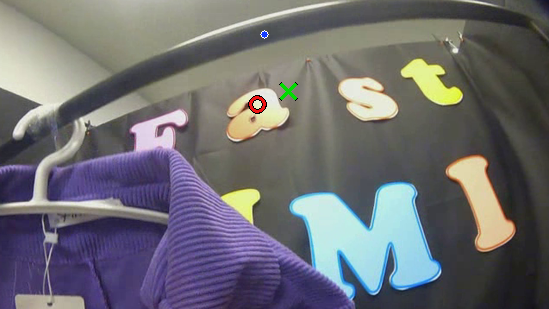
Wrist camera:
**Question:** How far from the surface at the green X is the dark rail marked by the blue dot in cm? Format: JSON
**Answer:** {"estimate_cm": 87.3}

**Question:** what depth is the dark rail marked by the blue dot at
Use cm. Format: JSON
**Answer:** {"estimate_cm": 14.6}

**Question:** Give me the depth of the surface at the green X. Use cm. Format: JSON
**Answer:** {"estimate_cm": 99.8}

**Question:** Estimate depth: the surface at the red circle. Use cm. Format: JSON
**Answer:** {"estimate_cm": 98.7}

